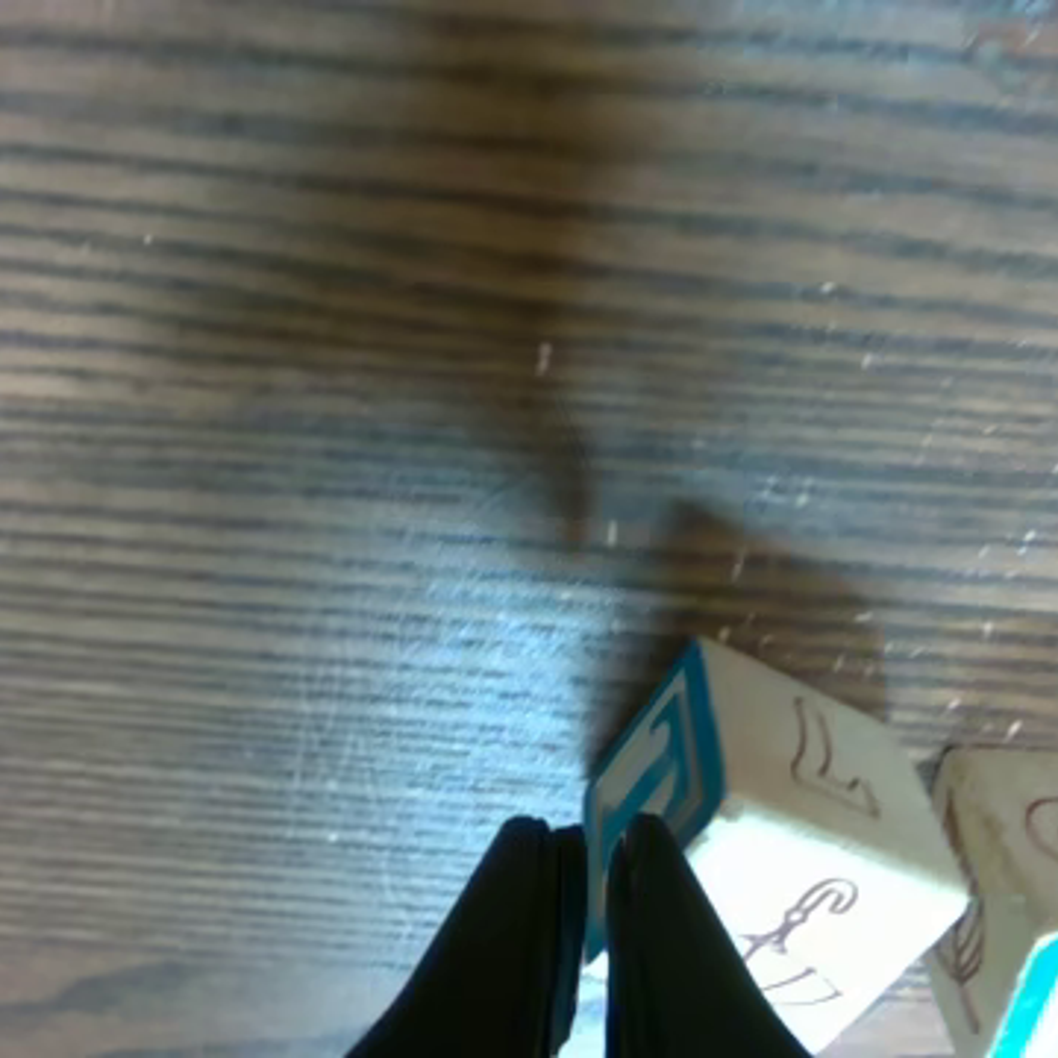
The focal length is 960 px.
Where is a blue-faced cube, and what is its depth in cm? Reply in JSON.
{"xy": [774, 777], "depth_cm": 10.0}
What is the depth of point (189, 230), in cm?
9.8
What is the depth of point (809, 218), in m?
0.10
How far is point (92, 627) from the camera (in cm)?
12.1
